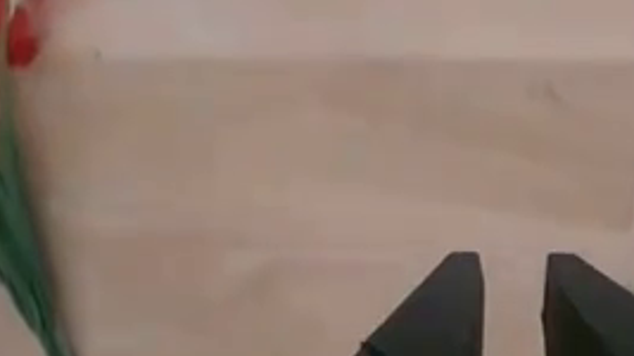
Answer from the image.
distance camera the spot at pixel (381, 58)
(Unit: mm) Approximately 268 mm
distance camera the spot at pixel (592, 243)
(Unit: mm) Approximately 210 mm
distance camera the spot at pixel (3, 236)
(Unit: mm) Approximately 370 mm
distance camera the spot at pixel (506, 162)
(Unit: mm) Approximately 231 mm
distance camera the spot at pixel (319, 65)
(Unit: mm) Approximately 285 mm
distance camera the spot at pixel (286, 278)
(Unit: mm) Approximately 280 mm
